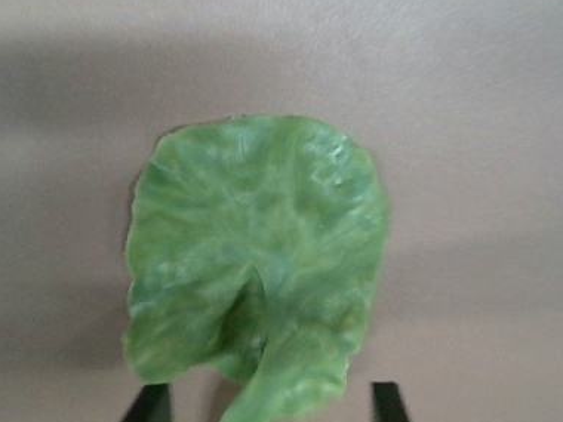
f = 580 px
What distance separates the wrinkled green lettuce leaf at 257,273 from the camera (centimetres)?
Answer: 19.7 centimetres
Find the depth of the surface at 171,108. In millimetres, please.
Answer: 200 millimetres
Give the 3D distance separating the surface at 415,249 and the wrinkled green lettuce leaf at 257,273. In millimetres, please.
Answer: 67 millimetres
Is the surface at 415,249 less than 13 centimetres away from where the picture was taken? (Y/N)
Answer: N
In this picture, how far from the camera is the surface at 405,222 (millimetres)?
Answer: 220 millimetres
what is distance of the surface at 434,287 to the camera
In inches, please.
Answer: 9.0 inches
